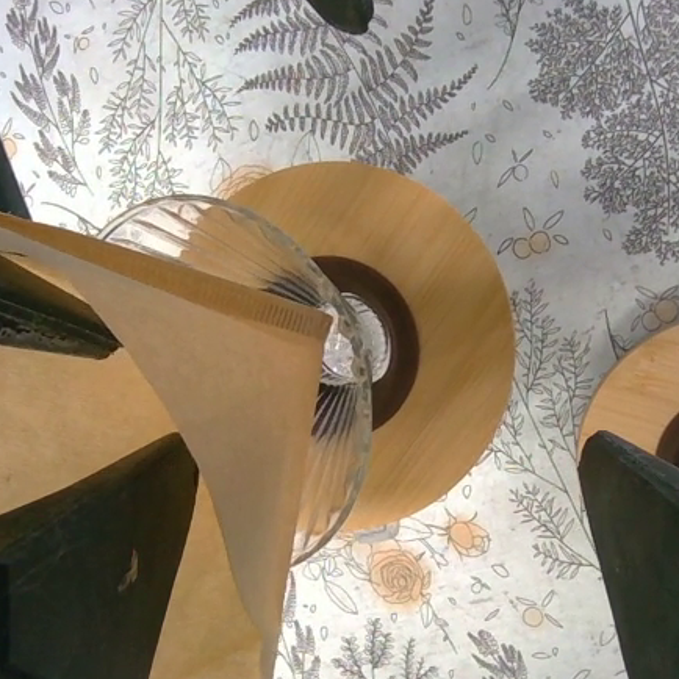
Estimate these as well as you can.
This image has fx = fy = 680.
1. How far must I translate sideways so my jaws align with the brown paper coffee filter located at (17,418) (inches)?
left 3.2 in
